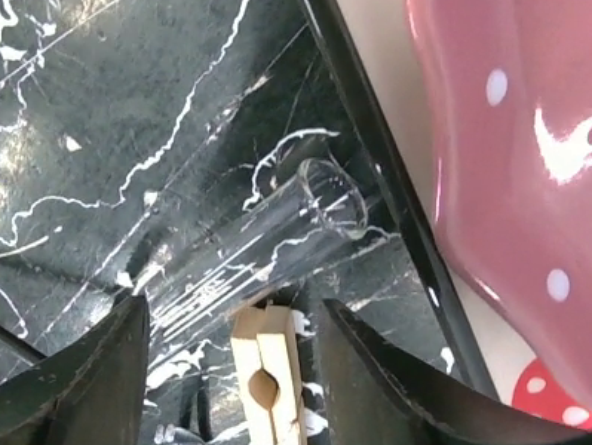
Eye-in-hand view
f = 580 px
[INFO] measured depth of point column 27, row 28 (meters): 0.14
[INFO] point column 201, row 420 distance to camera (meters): 0.22
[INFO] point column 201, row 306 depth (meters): 0.18
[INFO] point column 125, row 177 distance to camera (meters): 0.16
